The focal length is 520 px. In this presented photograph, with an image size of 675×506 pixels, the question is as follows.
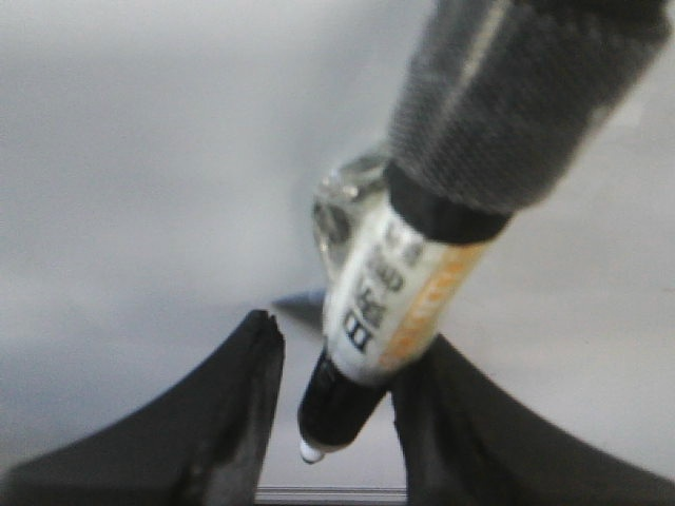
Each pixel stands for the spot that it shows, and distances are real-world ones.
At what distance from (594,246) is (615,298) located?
0.02m

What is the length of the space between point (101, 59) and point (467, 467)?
0.08 metres

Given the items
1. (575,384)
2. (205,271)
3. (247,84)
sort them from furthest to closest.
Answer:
(575,384) → (205,271) → (247,84)

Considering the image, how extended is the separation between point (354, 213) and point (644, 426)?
0.15 m

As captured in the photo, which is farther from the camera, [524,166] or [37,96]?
[37,96]

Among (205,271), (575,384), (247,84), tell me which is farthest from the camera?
(575,384)

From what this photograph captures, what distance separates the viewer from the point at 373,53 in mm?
81

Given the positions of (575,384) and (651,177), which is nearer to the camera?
(651,177)

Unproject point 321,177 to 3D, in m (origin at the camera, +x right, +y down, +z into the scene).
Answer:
(-0.003, -0.010, 0.097)

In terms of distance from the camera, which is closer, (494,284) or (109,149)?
(109,149)

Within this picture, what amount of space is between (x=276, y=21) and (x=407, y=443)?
0.255 feet

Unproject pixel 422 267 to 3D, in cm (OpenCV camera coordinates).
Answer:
(1.3, 0.6, 7.7)

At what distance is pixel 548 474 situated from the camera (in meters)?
0.06

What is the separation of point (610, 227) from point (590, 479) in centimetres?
5.8

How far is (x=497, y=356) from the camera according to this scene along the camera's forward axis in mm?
144

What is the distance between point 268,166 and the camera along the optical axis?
3.75 inches

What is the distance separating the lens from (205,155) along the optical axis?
9.4cm

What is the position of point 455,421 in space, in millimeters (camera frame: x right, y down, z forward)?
(17, 28, 76)

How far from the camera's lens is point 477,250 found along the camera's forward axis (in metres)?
0.07

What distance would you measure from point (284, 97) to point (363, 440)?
15.2 cm

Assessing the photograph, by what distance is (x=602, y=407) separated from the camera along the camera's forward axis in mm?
168

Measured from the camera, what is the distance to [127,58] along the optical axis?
0.08 m

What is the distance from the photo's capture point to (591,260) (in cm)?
11.2
